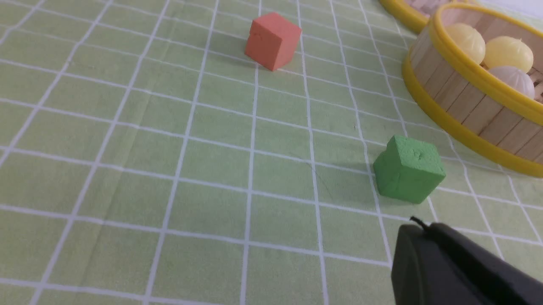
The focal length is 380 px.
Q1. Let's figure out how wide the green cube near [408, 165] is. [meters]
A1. 0.051 m.

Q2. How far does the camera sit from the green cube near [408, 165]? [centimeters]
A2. 26.5 cm.

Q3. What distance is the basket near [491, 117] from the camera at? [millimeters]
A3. 344 mm.

